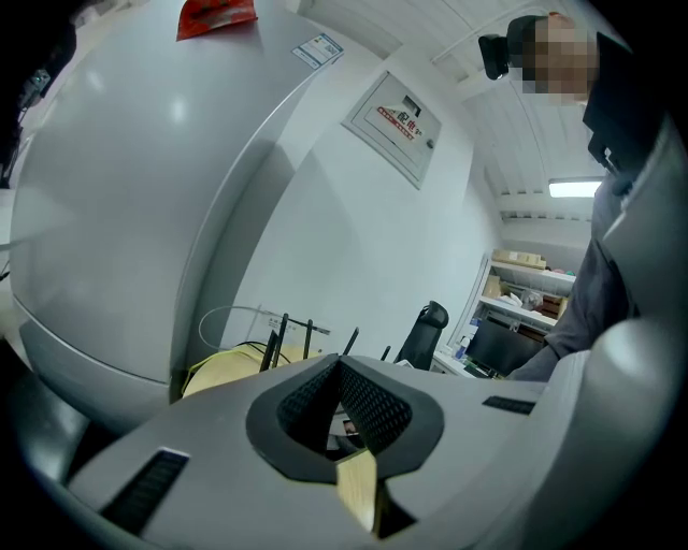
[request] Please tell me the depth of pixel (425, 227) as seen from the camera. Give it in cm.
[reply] Close to 78 centimeters.
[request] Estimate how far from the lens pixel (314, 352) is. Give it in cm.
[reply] I'd say 62 centimeters.
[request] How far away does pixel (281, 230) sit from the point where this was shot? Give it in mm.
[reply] 535 millimeters from the camera.
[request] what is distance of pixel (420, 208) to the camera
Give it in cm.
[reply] It's 75 centimeters away.
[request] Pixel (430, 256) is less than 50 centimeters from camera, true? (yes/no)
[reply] No.
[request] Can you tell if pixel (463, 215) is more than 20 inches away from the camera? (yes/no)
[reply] Yes.
